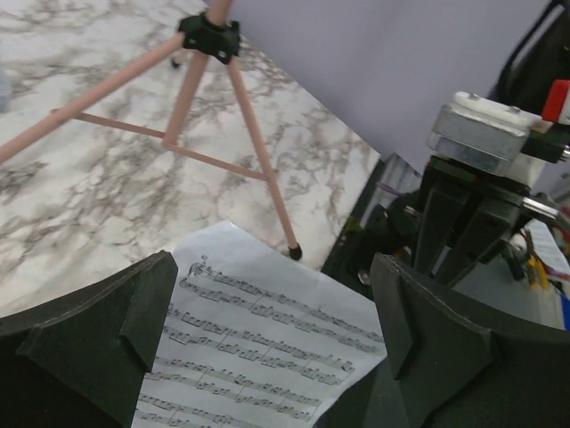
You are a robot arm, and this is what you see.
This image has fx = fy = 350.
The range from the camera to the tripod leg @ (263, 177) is 45 cm.
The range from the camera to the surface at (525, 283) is 87 cm.
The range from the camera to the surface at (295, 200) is 62 cm.
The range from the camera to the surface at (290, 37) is 80 cm.
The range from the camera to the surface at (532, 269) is 89 cm.
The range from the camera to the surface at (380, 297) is 14 cm.
